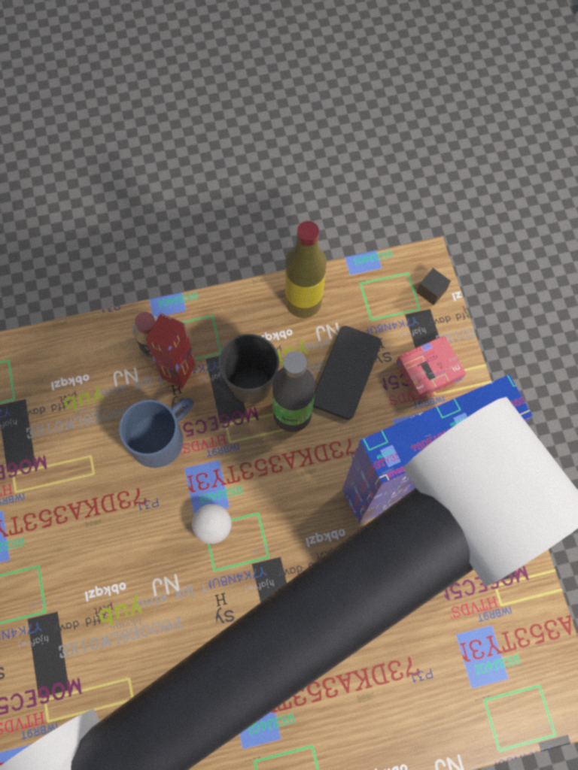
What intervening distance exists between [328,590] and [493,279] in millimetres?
1738

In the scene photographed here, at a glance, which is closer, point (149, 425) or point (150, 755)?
point (150, 755)

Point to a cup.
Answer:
(249,367)

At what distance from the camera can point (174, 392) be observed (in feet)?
4.21

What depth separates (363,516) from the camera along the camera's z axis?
45.63 inches

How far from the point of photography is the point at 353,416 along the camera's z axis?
1267mm

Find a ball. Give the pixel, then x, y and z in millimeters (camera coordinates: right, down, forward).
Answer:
[211,523], at (-109, 196, 1163)

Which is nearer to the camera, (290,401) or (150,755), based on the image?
(150,755)

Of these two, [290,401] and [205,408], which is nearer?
[290,401]

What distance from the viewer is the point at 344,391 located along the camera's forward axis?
1278mm

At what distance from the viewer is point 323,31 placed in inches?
95.37

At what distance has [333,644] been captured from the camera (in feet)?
1.86

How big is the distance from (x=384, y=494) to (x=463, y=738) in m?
0.38

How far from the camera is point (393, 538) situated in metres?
0.56

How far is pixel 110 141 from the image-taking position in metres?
2.29

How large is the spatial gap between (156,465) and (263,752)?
0.43 metres

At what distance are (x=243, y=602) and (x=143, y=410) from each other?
1.039 feet

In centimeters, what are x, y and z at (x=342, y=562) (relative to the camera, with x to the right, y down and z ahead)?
(3.7, 12.3, 56.9)

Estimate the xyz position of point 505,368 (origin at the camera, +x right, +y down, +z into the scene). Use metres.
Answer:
(0.549, -0.043, 2.095)
